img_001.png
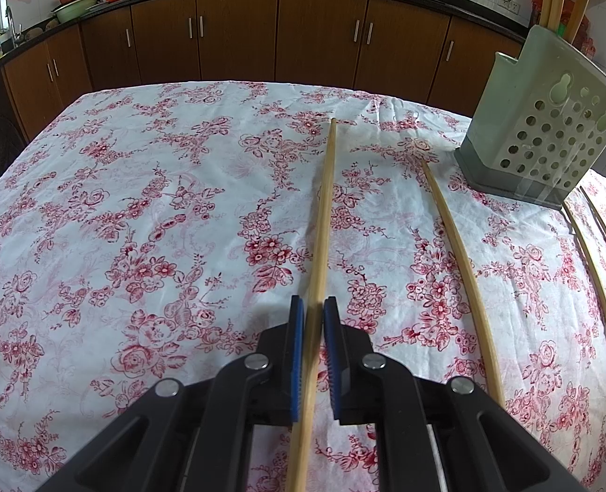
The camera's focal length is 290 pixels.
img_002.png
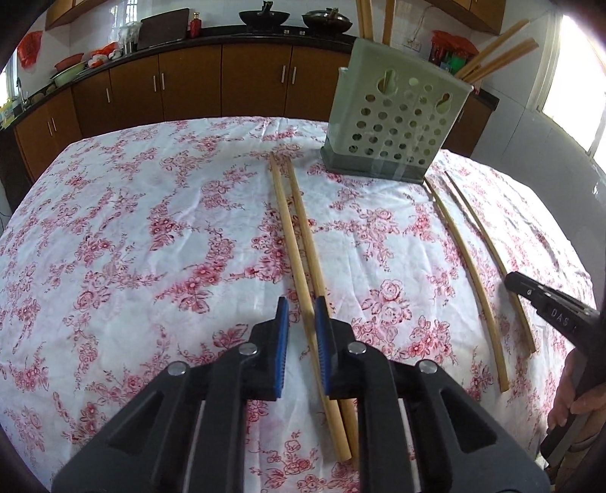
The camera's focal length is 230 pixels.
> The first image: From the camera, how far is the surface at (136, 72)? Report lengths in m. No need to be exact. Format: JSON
{"estimate_m": 1.15}
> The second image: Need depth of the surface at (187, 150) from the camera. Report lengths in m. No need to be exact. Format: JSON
{"estimate_m": 0.23}
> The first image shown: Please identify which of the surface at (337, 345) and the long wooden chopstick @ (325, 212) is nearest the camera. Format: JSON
{"estimate": "surface at (337, 345)"}
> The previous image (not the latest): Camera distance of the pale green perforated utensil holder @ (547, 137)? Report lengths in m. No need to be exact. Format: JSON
{"estimate_m": 0.15}
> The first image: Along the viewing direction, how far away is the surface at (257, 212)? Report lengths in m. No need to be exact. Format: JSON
{"estimate_m": 0.17}
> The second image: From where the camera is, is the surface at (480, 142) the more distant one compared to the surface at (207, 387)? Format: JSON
{"estimate": true}
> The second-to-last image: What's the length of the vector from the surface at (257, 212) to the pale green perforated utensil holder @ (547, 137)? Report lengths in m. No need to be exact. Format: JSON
{"estimate_m": 0.22}
